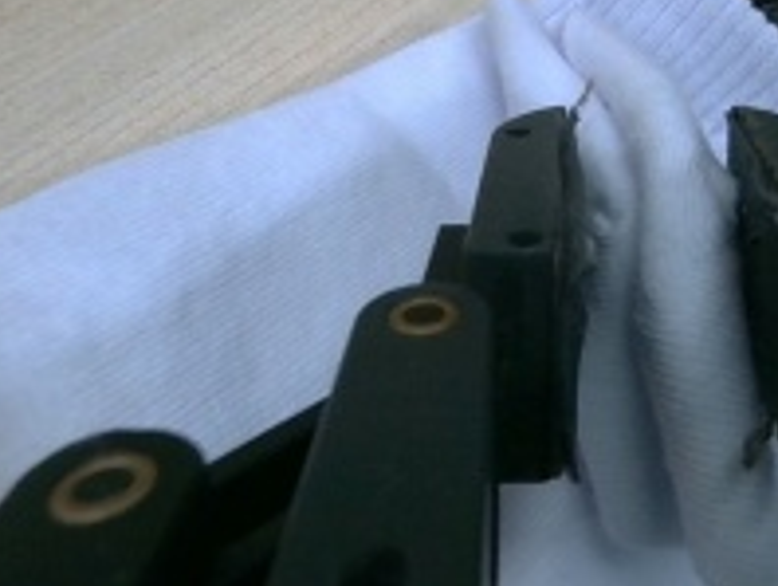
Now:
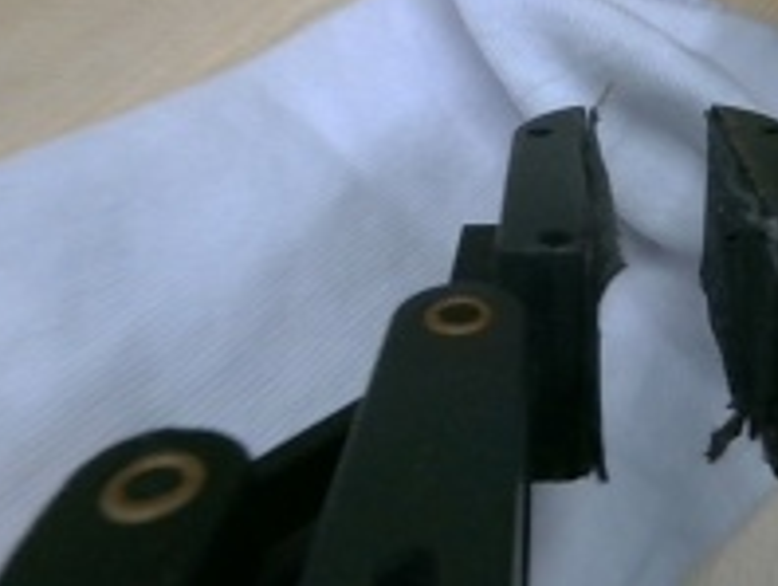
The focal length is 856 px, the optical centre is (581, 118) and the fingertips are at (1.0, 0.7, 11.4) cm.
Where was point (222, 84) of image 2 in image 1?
[322, 95]
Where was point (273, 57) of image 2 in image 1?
[369, 72]
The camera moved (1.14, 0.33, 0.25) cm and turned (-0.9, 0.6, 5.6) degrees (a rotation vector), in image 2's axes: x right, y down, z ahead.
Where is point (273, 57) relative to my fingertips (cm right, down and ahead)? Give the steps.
In image 1: (369, 72)
Lens distortion: small
With the camera's turn undone = (369, 72) rotated by (0.9, -0.6, -5.6) degrees = (355, 80)
Parallax in x = 355 - 273 = 82 px
Pixels from centre = 355 - 581 = -226 px
Depth = (focal length * move right - pixels from centre * move ahead) / parallax = (856 * 1.14 - (-226) * 0.25) / 82 = (975.84 - (-56.5)) / 82 = 1032.34 / 82 = 12.6 cm
Right of the camera = (x - centre x) * depth / focal length = (273 - 581) * 12.6 / 856 = -4.5 cm
Down from the camera = (y - centre y) * depth / focal length = (57 - 118) * 12.6 / 856 = -0.9 cm
Offset = (right, down, depth) - fingertips = (-4.5, -0.9, 12.6) - (1.0, 0.7, 11.4) = (-5.5, -1.6, 1.2) cm
Between the fingers? no
